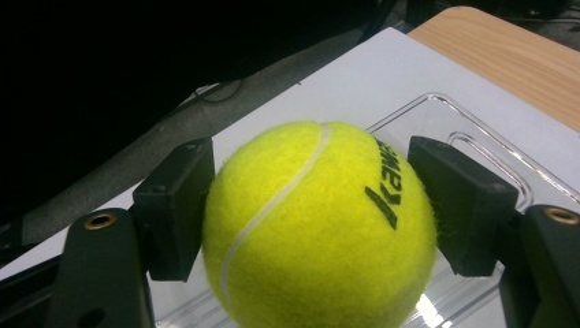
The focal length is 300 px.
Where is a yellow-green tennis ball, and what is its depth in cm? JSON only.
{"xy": [319, 249], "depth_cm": 6.4}
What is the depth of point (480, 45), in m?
0.32
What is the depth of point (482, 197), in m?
0.07
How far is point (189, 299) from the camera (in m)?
0.22
